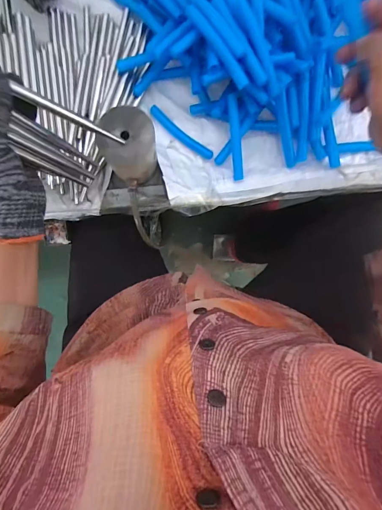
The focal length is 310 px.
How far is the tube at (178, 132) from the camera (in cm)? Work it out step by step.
Endpoints: (150, 109), (211, 159)
True size ≈ 10.8 cm
Apparent size = √((211 − 150)² + (159 − 109)²) = 79 px
Depth = focal length × true size ÷ apparent size = 310 × 10.8 ÷ 79 = 42.4 cm
